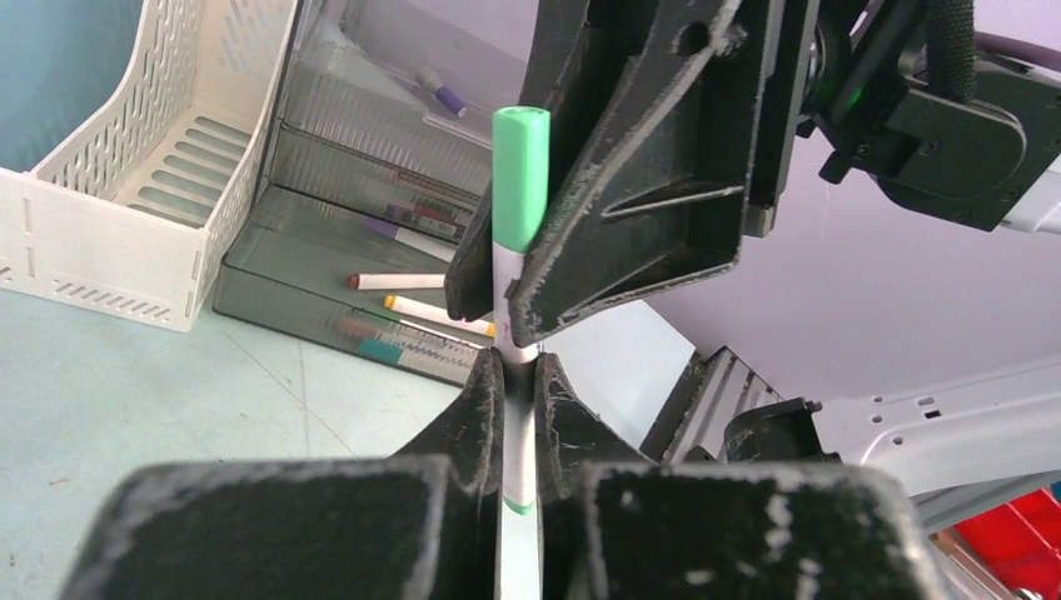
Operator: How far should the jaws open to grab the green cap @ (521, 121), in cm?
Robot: About 1.2 cm.
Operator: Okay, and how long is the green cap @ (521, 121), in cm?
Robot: It comes to about 3.1 cm.
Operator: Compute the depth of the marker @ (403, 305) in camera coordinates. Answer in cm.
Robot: I'd estimate 44.7 cm.
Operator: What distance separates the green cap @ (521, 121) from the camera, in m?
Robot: The green cap @ (521, 121) sits about 0.114 m away.
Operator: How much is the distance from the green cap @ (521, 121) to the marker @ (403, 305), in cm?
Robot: They're about 35.1 cm apart.
